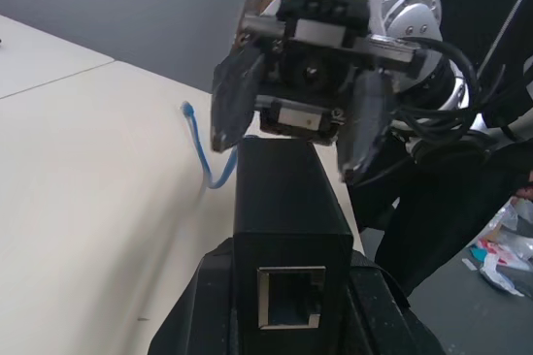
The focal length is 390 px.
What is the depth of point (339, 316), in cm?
7.2
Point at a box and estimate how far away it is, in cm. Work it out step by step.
Location: (287, 278)
Edges: (235, 289), (345, 289)
Size in pixels = 345 − 235 = 110 px
Actual size ≈ 2.0 cm
Depth = focal length × actual size / size in pixels = 390 × 2.0 / 110 = 7.1 cm
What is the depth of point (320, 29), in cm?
14.7
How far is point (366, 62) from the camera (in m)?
0.152
